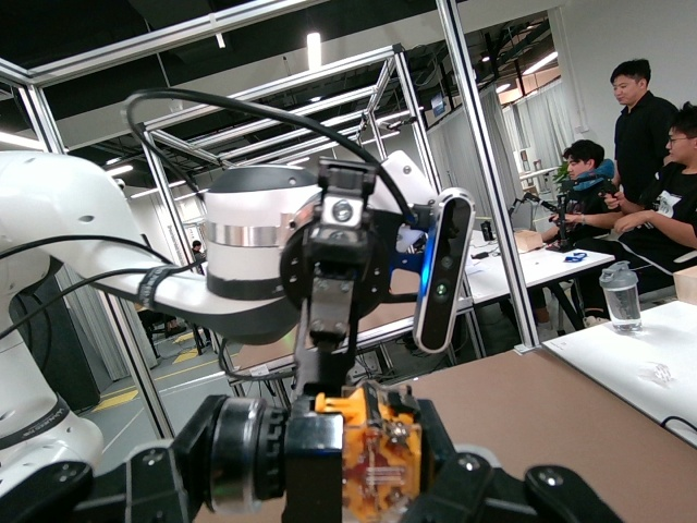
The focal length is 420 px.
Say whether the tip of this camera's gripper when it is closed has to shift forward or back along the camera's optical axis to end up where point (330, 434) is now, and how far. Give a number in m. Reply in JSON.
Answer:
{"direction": "back", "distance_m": 0.038}

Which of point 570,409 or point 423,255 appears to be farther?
point 570,409

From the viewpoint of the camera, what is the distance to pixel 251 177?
0.331m

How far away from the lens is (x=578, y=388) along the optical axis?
1.032 metres

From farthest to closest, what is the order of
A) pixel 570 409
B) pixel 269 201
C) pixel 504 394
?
1. pixel 504 394
2. pixel 570 409
3. pixel 269 201

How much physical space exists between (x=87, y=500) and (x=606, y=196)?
2834 mm

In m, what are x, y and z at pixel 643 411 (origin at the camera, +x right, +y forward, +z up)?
(0.615, 0.880, -0.312)

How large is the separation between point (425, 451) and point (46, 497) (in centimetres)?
9.7

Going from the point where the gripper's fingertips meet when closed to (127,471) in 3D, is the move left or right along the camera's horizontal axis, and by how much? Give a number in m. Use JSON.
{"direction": "left", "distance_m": 0.046}

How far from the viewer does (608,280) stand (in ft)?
4.010

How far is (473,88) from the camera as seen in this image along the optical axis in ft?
3.882

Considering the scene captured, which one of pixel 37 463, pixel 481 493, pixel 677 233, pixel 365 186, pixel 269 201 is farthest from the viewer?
pixel 677 233

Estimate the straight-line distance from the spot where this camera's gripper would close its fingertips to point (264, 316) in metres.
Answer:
0.212

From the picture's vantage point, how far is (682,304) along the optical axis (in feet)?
4.240

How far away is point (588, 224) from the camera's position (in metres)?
2.512

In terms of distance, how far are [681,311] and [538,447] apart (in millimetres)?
747

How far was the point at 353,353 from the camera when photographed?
0.761ft

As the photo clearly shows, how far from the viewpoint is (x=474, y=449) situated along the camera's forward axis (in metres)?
0.924

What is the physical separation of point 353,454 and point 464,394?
1.117 metres

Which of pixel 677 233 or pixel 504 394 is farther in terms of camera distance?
pixel 677 233

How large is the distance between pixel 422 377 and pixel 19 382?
1039mm

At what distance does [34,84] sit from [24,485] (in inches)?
55.02

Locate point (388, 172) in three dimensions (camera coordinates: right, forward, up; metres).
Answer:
(0.025, 0.286, 0.061)

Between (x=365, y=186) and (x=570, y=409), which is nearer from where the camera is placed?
(x=365, y=186)

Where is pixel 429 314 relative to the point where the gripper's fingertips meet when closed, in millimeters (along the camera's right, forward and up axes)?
(63, 117, 26)

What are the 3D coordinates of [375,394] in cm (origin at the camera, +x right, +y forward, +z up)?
(0.8, 14.4, -4.5)

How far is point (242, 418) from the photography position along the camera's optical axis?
132mm
